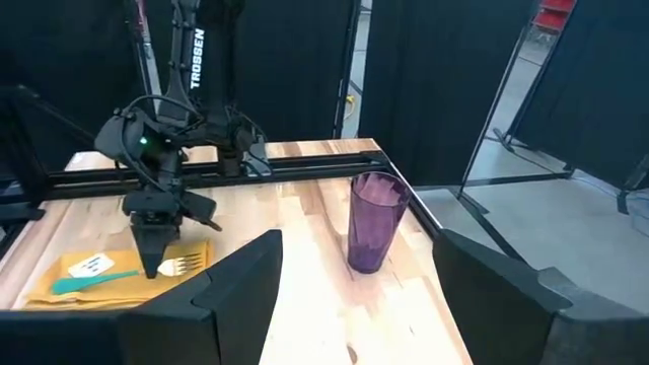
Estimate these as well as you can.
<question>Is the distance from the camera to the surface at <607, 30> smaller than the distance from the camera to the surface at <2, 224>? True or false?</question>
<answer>false</answer>
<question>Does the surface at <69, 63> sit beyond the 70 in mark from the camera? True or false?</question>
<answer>false</answer>
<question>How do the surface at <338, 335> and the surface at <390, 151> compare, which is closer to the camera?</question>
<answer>the surface at <338, 335></answer>
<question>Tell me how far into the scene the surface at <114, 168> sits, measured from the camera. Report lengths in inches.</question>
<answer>approximately 28 in</answer>
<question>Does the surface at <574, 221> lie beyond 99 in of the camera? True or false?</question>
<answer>false</answer>
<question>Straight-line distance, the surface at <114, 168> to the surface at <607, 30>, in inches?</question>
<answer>approximately 102 in</answer>
